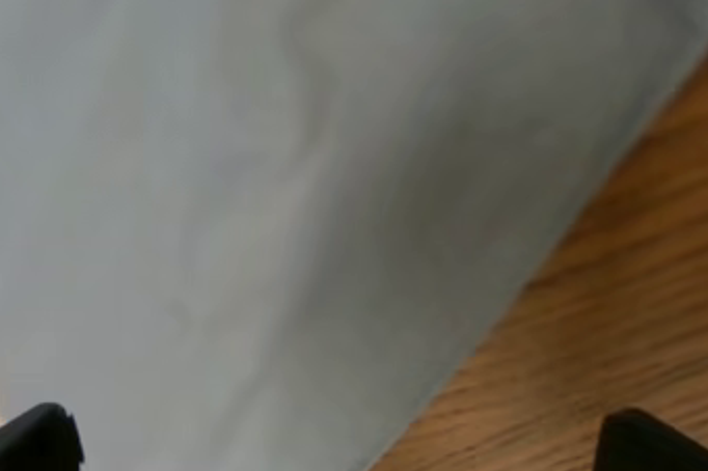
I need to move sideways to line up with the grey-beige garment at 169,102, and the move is 5.3 centimetres to the left.
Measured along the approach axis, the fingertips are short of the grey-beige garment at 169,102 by 13.1 centimetres.
